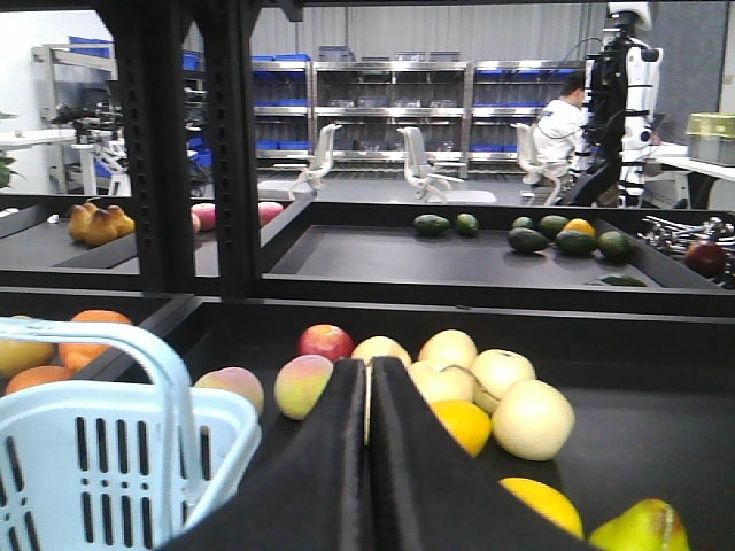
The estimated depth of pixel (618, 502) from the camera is 0.545 m.
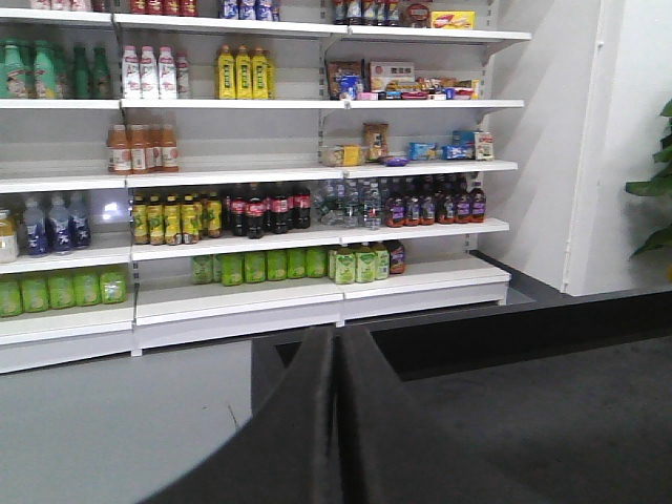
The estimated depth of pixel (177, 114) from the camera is 2.266 m.
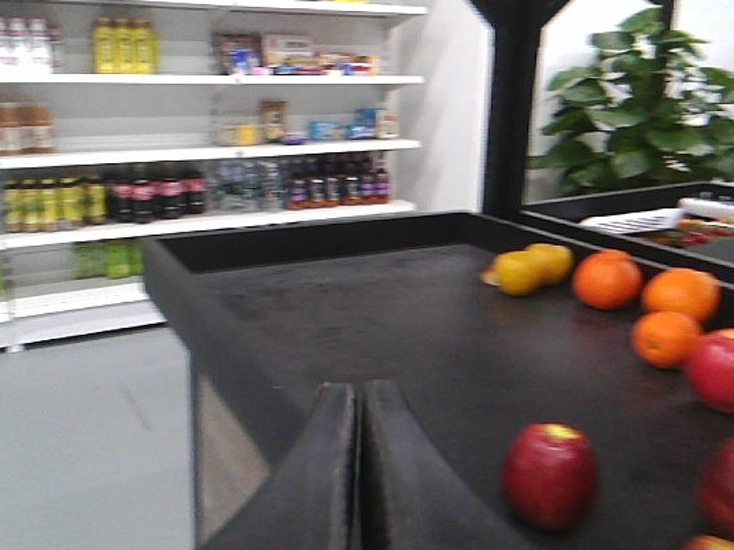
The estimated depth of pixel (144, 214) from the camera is 2.764 m.
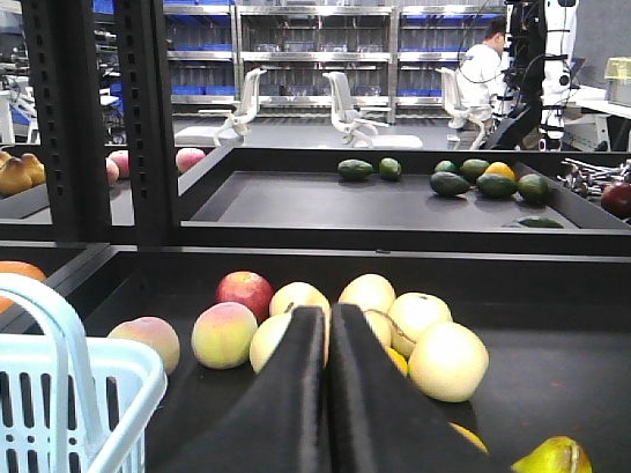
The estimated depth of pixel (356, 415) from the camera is 0.079 m.
